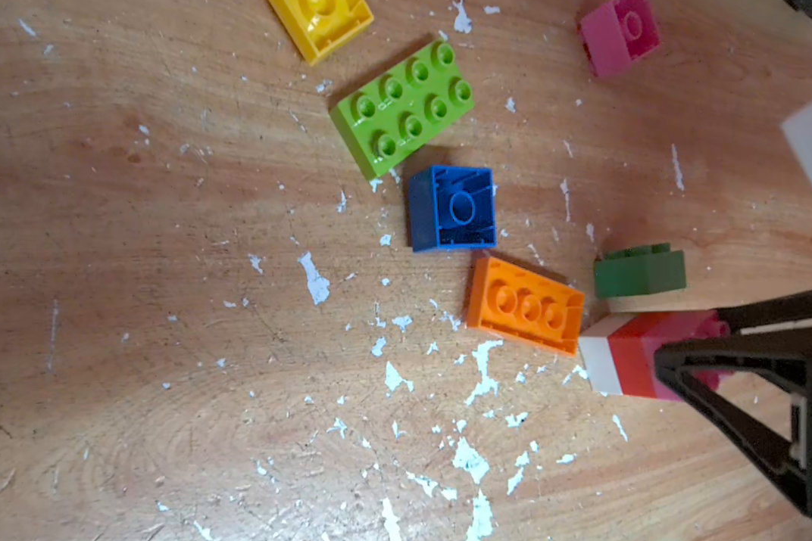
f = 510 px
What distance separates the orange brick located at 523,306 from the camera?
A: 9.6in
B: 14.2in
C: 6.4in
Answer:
A
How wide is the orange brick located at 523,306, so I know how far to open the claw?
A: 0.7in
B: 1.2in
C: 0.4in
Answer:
B
